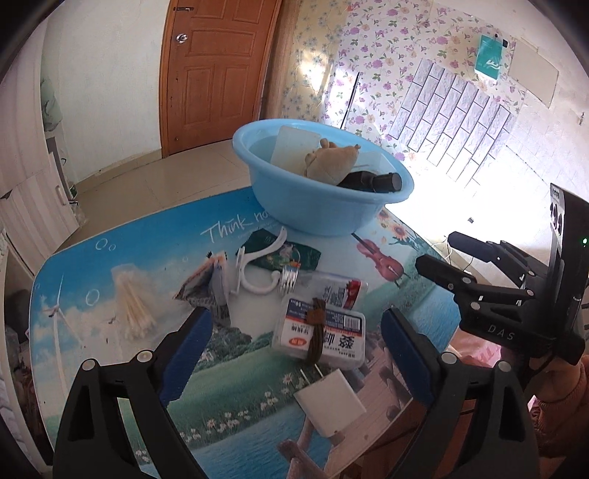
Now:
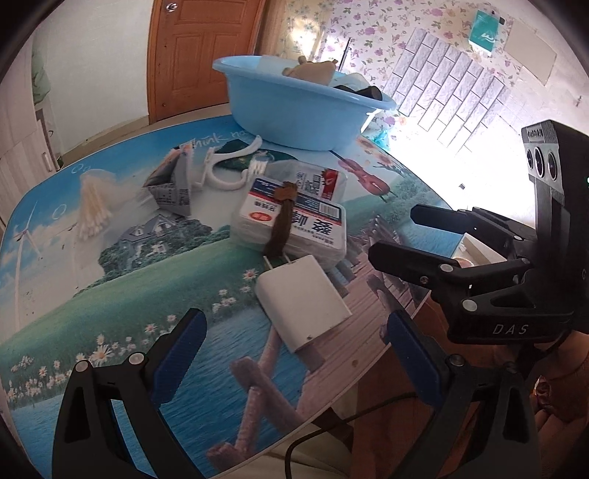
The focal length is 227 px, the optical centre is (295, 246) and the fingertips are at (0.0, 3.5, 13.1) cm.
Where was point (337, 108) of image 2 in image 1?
[356, 206]
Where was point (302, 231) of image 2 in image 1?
[330, 350]
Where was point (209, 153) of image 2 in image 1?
[240, 255]
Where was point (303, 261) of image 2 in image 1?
[332, 376]
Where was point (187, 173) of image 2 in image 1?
[224, 286]
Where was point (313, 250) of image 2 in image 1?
[339, 362]
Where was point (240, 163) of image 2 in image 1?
[269, 263]
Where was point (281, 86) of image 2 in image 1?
[303, 189]
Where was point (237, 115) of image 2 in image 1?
[258, 196]
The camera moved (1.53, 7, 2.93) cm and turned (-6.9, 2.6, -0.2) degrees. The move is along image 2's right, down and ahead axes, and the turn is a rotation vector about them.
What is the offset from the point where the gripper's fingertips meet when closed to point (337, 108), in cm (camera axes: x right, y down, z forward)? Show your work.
In image 1: (356, 206)
Lens distortion: too large to triangulate
Depth by eye ~ 19.7 cm
Right of the camera ~ 4.2 cm
Down from the camera ~ -14.1 cm
Offset = (right, down, depth) - fingertips = (4.2, -14.1, 19.7) - (0.0, 3.5, 13.1) = (4.2, -17.6, 6.6) cm
Between the fingers? no
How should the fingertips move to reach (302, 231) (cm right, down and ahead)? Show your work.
In image 1: (330, 350)
Lens distortion: too large to triangulate
Depth by eye ~ 14.2 cm
Right of the camera = (x - centre x) * depth / focal length = (302 - 295) * 14.2 / 227 = 0.4 cm
Down from the camera = (y - centre y) * depth / focal length = (231 - 246) * 14.2 / 227 = -0.9 cm
Offset = (right, down, depth) - fingertips = (0.4, -0.9, 14.2) - (0.0, 3.5, 13.1) = (0.4, -4.4, 1.1) cm
Between the fingers? no
